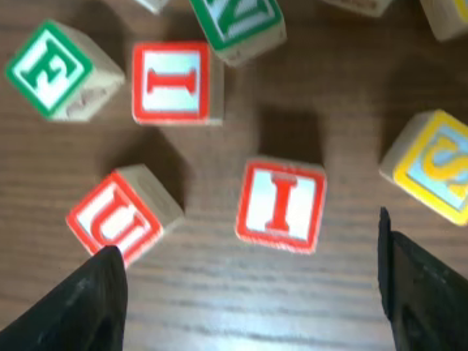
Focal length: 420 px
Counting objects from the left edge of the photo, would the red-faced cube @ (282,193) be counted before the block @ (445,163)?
yes
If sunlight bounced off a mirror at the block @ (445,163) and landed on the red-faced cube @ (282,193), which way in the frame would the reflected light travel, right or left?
left
